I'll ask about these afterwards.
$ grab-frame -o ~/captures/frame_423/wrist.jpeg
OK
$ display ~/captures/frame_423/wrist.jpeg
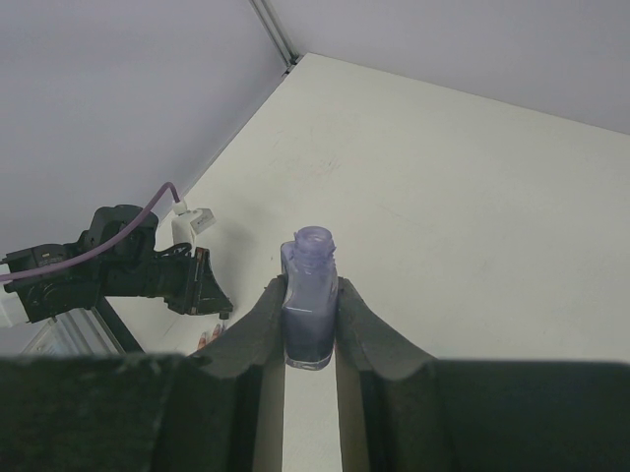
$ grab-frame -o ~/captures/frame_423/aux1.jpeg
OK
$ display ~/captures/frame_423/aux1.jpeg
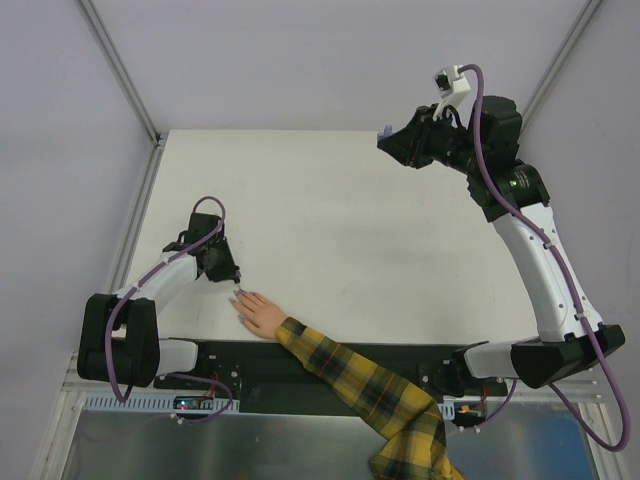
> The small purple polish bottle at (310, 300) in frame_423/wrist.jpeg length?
roughly 1.9 inches
